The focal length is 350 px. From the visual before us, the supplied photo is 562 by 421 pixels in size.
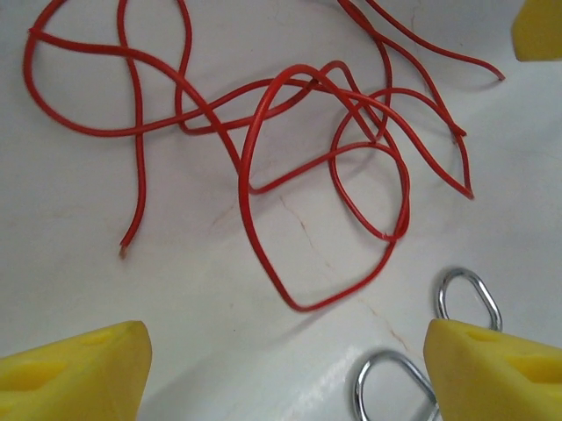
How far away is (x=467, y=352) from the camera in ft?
0.241

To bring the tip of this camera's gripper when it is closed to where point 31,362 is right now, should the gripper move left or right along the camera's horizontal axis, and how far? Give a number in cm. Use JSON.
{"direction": "left", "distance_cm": 5.4}

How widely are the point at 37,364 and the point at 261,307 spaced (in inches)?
3.77

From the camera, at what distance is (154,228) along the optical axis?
0.149 metres

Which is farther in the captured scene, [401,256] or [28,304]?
[401,256]

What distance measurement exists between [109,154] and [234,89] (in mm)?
69

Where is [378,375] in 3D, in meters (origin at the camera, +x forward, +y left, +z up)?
(0.168, -0.048, -0.082)

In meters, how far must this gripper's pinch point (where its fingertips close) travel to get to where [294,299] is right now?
0.070

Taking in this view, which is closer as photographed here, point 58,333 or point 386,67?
point 58,333

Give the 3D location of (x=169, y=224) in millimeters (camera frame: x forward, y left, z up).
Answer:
(152, 49, -7)

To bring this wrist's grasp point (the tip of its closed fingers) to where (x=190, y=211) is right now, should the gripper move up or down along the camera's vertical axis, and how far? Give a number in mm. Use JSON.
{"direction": "up", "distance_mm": 34}

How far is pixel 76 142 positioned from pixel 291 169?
0.323ft

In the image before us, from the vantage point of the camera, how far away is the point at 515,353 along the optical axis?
71 mm

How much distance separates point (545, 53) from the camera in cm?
11.3

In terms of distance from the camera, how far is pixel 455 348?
7.9cm

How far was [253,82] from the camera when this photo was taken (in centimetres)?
18.1

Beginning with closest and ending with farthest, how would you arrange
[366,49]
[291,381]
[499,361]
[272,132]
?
1. [499,361]
2. [291,381]
3. [272,132]
4. [366,49]

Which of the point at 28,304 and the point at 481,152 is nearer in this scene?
the point at 28,304

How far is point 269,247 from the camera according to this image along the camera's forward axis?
16.5cm

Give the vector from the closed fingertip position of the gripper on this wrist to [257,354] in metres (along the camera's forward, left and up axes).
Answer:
(0.058, 0.012, -0.029)

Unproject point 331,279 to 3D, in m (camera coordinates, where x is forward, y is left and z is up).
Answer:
(0.172, -0.025, -0.034)

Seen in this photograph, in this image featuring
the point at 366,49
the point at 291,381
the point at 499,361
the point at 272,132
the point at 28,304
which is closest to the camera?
the point at 499,361

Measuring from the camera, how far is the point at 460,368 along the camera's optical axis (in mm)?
76

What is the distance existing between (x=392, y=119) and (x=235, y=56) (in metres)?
0.093

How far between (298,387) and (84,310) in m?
0.096

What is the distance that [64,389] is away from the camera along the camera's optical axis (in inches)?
2.39

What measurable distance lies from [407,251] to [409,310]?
0.031 metres
